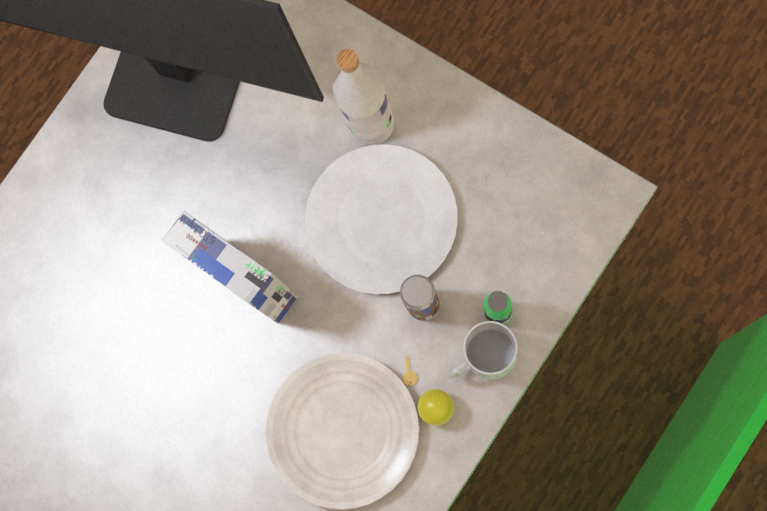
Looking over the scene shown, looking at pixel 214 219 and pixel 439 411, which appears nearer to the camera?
pixel 439 411

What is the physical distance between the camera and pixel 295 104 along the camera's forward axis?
1918 mm

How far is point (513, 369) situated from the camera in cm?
179.3

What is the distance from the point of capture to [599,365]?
264.2 centimetres

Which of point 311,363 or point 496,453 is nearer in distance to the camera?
point 311,363

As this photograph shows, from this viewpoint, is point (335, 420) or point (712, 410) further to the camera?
point (712, 410)

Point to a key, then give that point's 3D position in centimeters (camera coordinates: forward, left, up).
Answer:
[409, 374], at (180.6, -4.2, -19.1)

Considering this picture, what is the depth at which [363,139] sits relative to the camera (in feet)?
6.10

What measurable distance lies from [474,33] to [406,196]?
1093 mm

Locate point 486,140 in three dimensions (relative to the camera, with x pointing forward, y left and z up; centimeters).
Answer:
(187.0, -17.1, 19.0)

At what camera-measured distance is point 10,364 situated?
1882mm

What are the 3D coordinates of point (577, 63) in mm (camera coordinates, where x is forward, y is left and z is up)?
(2791, -479, 475)

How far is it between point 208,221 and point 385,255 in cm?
30.6

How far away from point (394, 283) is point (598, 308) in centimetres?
97.8

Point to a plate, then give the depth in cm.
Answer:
[342,431], 179.8 cm

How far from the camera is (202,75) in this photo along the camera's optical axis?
1.94 meters

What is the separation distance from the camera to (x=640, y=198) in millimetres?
1825

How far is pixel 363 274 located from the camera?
1837 mm

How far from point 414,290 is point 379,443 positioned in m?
0.27
